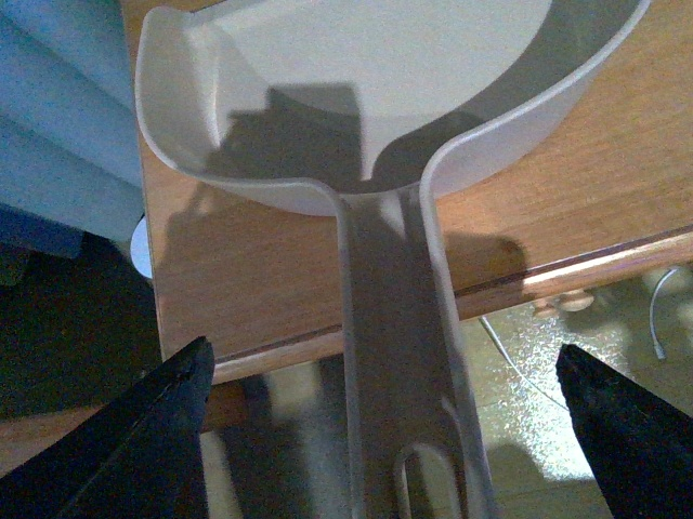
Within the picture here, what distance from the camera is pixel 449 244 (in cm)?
18.9

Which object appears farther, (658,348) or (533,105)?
(658,348)

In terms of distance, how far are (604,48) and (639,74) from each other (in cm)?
7.2

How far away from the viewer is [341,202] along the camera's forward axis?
0.14 m

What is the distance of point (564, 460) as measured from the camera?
2.009 ft

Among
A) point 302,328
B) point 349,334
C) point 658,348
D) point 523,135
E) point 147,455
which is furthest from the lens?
point 658,348

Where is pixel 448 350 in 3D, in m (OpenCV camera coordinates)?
(0.025, 0.021, 0.104)

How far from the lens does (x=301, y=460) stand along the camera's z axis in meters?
0.72

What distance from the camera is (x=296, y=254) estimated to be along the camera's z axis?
0.21 m

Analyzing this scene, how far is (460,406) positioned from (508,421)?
0.61 m

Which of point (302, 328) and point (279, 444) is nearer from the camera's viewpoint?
point (302, 328)

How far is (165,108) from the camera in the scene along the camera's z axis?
0.697 feet

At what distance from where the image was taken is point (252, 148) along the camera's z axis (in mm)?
224

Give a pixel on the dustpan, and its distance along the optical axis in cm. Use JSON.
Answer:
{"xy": [325, 76], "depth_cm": 22.6}

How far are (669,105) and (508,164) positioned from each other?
0.222 feet

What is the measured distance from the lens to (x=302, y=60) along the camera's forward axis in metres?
0.23

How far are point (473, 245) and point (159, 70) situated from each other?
0.590ft

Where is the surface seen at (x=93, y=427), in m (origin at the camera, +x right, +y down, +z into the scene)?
(-0.042, 0.027, 0.071)
